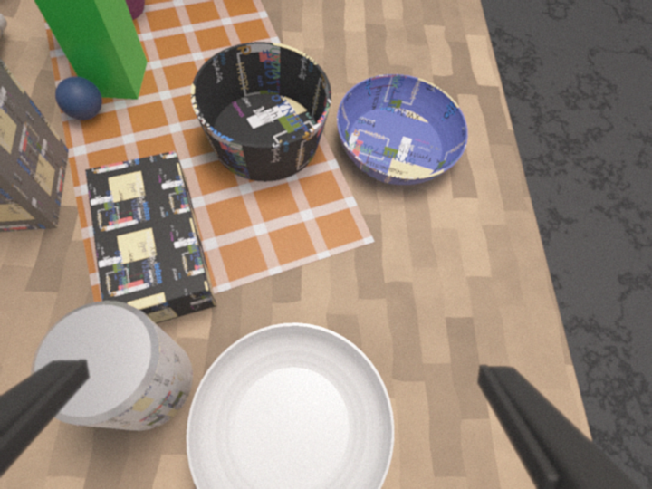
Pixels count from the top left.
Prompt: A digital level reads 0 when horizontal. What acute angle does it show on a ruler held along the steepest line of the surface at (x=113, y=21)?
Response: 90 degrees

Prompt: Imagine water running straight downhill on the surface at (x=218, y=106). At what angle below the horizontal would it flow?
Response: 81 degrees

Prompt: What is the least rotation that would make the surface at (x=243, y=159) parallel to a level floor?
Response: 83 degrees

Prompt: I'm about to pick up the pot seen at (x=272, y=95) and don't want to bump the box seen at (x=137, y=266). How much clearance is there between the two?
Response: 3 centimetres

